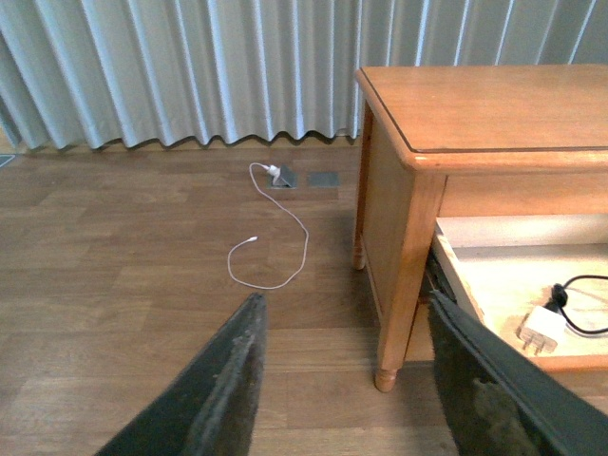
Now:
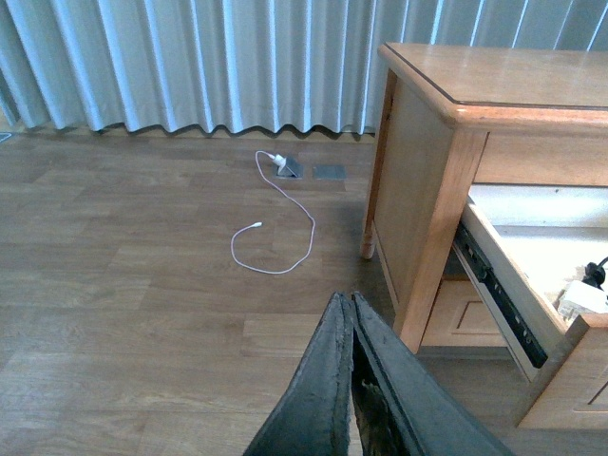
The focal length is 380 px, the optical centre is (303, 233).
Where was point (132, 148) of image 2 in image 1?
[131, 164]
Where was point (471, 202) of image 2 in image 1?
[439, 233]
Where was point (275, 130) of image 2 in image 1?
[269, 139]
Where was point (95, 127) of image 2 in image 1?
[94, 145]
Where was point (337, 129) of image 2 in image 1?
[331, 134]
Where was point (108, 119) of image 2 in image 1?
[107, 135]
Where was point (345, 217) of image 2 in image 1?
[338, 226]
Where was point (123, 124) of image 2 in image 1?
[121, 140]
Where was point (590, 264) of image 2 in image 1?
[556, 285]
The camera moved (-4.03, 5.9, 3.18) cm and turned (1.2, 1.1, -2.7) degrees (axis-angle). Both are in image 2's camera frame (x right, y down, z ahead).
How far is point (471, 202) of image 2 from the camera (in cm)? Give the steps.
Same point in image 1: (439, 233)
Lens distortion: small
Corrected for the turn = (439, 233) rotated by (-1.2, -1.1, 2.7) degrees = (431, 247)
Disparity in y = 247 − 202 = 45 px
Pixels from centre = 247 − 233 = 14 px
Depth = (focal length × move down − pixels from centre × move ahead) / disparity = (380 × 5.9 − 14 × 3.18) / 45 = (2242 − 44.52) / 45 = 2197.48 / 45 = 48.8 cm
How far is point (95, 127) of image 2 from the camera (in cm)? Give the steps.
Same point in image 1: (94, 145)
Lens distortion: small
Corrected for the turn = (94, 145) rotated by (-1.2, -1.1, 2.7) degrees = (90, 142)
Disparity in y = 142 − 127 = 15 px
Pixels from centre = 142 − 233 = -91 px
Depth = (focal length × move down − pixels from centre × move ahead) / disparity = (380 × 5.9 − (-91) × 3.18) / 15 = (2242 − (-289.38)) / 15 = 2531.38 / 15 = 168.8 cm
